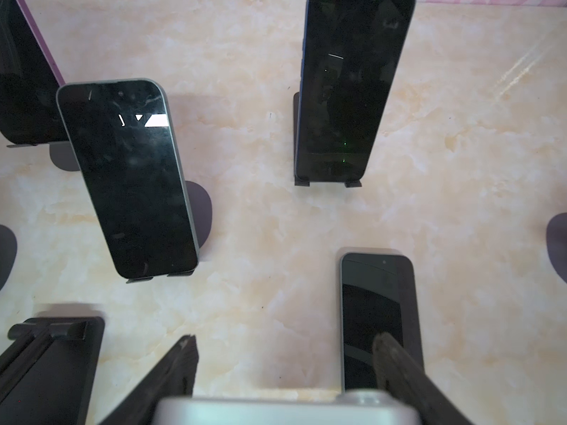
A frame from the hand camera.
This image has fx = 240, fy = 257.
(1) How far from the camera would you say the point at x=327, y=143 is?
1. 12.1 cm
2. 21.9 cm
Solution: 2
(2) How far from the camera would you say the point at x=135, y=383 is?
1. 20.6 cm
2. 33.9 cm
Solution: 1
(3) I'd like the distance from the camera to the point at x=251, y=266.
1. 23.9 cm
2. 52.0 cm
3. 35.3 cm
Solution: 1
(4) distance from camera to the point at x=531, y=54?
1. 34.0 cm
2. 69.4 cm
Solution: 1
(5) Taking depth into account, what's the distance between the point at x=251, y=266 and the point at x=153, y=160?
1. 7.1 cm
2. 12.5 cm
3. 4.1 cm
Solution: 2
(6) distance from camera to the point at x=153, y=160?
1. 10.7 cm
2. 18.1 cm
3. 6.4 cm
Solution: 2
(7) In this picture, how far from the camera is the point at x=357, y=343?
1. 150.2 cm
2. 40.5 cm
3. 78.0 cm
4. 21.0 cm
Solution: 4
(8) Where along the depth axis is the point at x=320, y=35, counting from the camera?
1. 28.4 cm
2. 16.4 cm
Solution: 2
